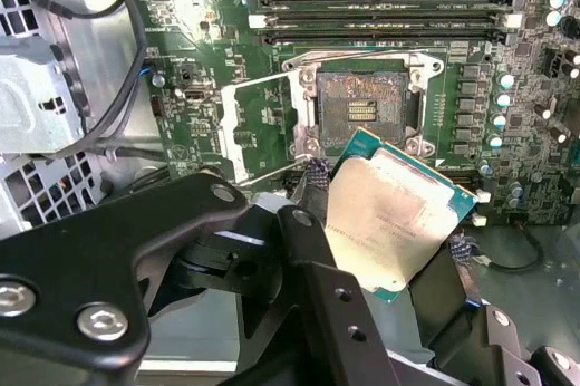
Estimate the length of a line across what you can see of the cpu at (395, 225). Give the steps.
True span ≈ 4.3 cm
Endpoints: (329, 184), (437, 252)
Apparent span = √((437 - 329)² + (252 - 184)²) = 128 px
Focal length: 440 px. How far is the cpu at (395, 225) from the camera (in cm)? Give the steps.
Distance from the camera = focal length · true span / apparent span = 440 · 4.3 / 128 = 14.8 cm
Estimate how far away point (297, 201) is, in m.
0.131
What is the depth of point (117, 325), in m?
0.062
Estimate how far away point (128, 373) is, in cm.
6.2
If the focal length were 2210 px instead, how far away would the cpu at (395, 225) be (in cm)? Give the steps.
Distance from the camera = focal length · true span / apparent span = 2210 · 4.3 / 128 = 74.2 cm
